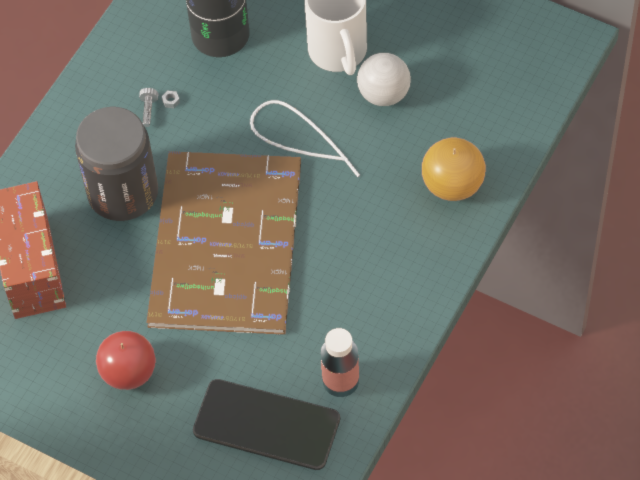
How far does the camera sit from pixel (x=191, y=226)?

about 2.58 meters

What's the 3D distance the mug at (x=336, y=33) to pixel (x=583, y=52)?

about 0.33 meters

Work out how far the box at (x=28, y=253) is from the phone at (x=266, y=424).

about 0.35 meters

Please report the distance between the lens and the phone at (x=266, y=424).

about 2.45 meters

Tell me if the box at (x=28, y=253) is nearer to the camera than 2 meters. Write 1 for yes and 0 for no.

0

